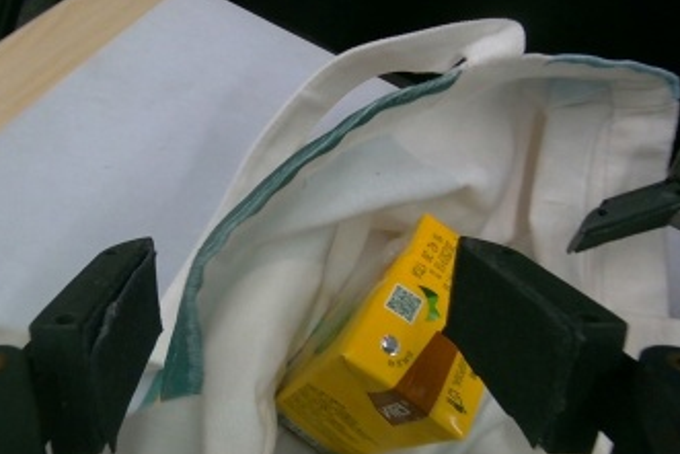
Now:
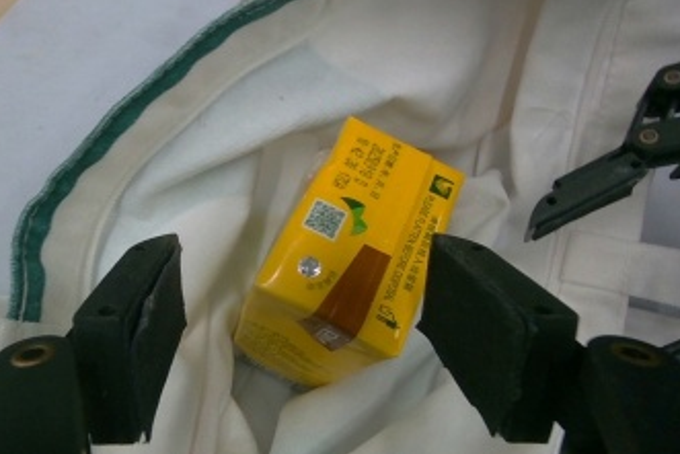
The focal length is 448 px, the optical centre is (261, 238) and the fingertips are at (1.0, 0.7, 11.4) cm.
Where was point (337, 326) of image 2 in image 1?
[412, 403]
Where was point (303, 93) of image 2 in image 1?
[393, 173]
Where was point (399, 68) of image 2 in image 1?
[466, 162]
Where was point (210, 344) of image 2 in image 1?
[262, 400]
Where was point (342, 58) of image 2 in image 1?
[421, 148]
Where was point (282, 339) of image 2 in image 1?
[338, 407]
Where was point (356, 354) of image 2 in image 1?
[419, 431]
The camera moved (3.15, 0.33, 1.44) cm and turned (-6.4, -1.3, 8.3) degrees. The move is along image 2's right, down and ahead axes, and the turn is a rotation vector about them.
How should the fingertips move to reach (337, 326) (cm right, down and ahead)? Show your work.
Match in image 1: (412, 403)
Lens distortion: small
Without the rotation = (412, 403) rotated by (6.4, 1.3, -8.3) degrees = (437, 326)
Parallax in x = 437 - 337 = 100 px
Pixels from centre = 437 - 261 = 176 px
Depth = (focal length × move right - pixels from centre × move ahead) / parallax = (448 × 3.15 - 176 × 1.44) / 100 = (1411.2 - 253.44) / 100 = 1157.76 / 100 = 11.6 cm
Right of the camera = (x - centre x) × depth / focal length = (337 - 261) × 11.6 / 448 = 2.0 cm
Down from the camera = (y - centre y) × depth / focal length = (326 - 238) × 11.6 / 448 = 2.3 cm
From the fingertips = (right, down, depth) - fingertips = (2.0, 2.3, 11.6) - (1.0, 0.7, 11.4) = (1.0, 1.6, 0.2) cm
Would closing now pinch that exact spot? maybe
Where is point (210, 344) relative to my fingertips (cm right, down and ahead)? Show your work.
Match in image 1: (262, 400)
Lens distortion: small
Without the rotation = (262, 400) rotated by (6.4, 1.3, -8.3) degrees = (291, 343)
Parallax in x = 291 - 210 = 81 px
Pixels from centre = 291 - 261 = 30 px
Depth = (focal length × move right - pixels from centre × move ahead) / parallax = (448 × 3.15 - 30 × 1.44) / 81 = (1411.2 - 43.2) / 81 = 1368 / 81 = 16.9 cm
Right of the camera = (x - centre x) × depth / focal length = (210 - 261) × 16.9 / 448 = -1.9 cm
Down from the camera = (y - centre y) × depth / focal length = (344 - 238) × 16.9 / 448 = 4.0 cm
From the fingertips = (right, down, depth) - fingertips = (-1.9, 4.0, 16.9) - (1.0, 0.7, 11.4) = (-2.9, 3.3, 5.5) cm
Would closing now pinch that exact spot? no
